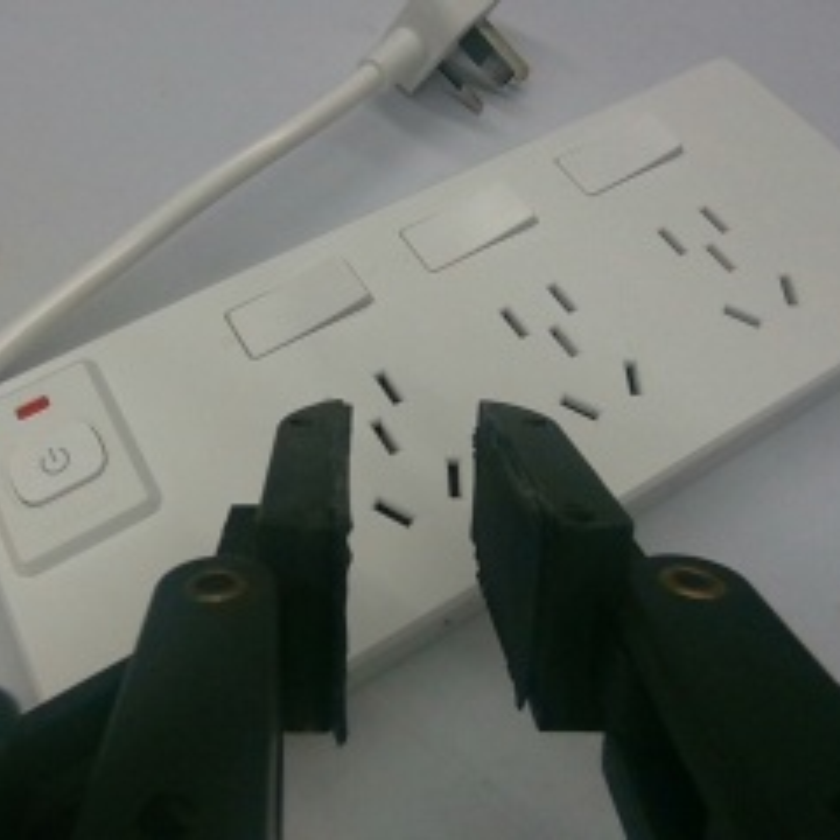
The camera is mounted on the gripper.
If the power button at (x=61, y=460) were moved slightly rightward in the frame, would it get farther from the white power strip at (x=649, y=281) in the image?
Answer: no
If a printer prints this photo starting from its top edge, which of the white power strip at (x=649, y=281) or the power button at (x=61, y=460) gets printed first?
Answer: the white power strip
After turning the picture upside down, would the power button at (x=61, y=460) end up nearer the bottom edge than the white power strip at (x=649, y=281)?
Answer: no
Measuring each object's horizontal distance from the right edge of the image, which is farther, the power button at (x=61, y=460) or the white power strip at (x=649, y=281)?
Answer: the power button
